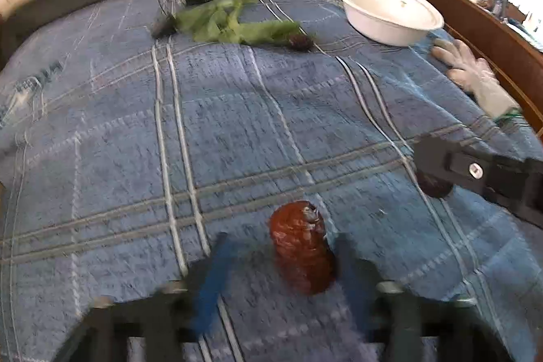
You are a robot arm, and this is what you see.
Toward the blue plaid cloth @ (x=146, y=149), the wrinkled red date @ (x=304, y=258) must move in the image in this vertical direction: up.
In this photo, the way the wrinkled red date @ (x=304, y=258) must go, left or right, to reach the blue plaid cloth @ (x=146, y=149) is left.
